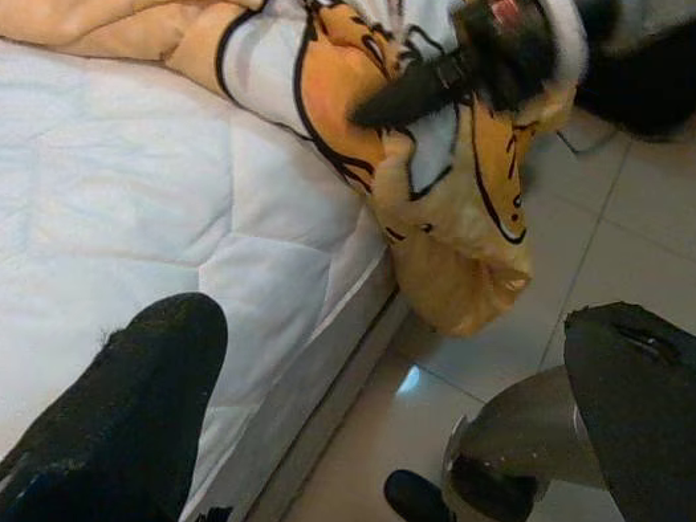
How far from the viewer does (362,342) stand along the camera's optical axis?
63.5 cm

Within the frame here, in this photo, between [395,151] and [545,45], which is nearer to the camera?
[545,45]

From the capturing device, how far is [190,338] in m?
0.08

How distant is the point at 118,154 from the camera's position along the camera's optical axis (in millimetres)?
340

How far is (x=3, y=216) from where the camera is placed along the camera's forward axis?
30.5cm

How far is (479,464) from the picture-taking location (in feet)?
1.59

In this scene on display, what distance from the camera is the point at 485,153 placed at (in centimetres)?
44.2

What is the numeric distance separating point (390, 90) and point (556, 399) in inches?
9.67

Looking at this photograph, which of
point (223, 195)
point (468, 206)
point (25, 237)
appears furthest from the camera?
point (468, 206)

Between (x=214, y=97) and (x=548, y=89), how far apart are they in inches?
8.68

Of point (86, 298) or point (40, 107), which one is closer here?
point (86, 298)

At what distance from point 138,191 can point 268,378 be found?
0.15 m

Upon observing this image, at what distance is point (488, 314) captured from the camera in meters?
0.60

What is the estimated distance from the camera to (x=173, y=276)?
321 millimetres

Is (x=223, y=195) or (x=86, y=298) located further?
(x=223, y=195)

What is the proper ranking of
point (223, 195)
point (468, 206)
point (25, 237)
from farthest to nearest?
point (468, 206) → point (223, 195) → point (25, 237)

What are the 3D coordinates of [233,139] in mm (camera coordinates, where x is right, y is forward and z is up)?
(-77, 365, 82)

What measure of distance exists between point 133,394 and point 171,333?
0.048 ft

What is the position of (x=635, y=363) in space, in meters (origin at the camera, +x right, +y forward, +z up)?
(0.042, 0.077, -0.015)

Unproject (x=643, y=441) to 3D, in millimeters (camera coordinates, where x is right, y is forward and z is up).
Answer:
(43, 76, -26)

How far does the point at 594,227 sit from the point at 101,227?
106.5 cm

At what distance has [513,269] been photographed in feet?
1.70

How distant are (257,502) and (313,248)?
0.903ft
